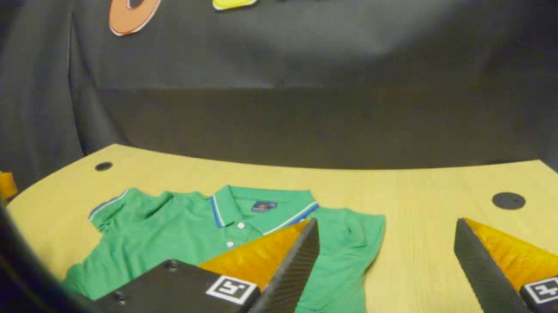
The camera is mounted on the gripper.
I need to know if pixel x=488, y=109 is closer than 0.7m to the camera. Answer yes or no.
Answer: yes
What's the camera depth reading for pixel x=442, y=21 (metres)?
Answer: 0.306m
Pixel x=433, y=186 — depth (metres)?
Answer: 0.407m
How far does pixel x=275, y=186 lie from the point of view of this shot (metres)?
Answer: 0.502m
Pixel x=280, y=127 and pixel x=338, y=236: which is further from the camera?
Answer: pixel x=280, y=127
